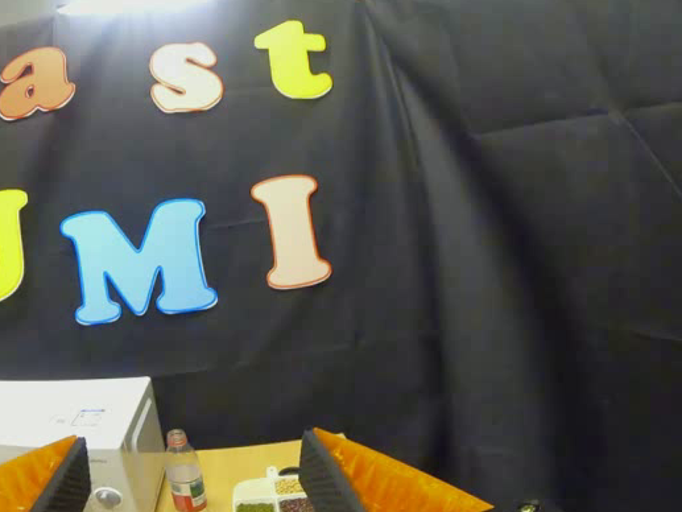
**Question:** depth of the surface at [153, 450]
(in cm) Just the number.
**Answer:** 62.3

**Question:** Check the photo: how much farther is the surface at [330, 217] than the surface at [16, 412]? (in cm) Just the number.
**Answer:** 50.6

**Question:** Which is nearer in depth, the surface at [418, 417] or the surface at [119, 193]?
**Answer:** surface at [119, 193]

